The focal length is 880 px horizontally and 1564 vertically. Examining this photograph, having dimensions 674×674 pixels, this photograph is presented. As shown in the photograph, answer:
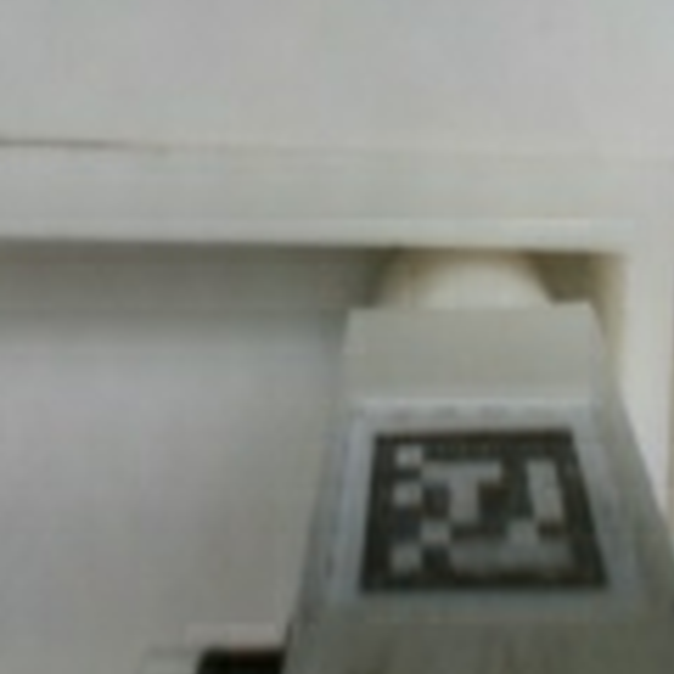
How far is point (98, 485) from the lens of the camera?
0.144 m

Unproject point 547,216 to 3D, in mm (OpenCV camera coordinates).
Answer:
(26, -8, 107)

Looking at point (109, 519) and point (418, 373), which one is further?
point (109, 519)

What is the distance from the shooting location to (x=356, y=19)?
0.105m

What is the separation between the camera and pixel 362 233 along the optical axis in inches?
4.29

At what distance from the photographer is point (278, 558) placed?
0.473ft

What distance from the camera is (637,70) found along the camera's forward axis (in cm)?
10.4

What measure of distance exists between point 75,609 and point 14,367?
2.4cm

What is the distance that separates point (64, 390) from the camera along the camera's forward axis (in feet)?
0.467

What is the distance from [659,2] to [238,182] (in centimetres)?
5.2

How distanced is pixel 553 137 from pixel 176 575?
74 mm

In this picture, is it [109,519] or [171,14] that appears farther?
[109,519]

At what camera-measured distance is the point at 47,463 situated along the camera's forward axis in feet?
0.474

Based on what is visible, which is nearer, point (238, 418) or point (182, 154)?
point (182, 154)

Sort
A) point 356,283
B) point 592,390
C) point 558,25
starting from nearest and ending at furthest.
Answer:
point 592,390, point 558,25, point 356,283

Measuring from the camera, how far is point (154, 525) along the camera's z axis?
0.145m

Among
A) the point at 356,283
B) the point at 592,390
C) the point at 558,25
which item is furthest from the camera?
the point at 356,283

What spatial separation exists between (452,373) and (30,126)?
5.6 centimetres

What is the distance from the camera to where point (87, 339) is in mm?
141

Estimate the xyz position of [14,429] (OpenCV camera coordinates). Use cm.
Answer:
(-5.0, 0.8, 14.4)

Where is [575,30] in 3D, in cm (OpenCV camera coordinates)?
(2.9, -2.1, 10.3)

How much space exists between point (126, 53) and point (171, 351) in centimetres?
3.8
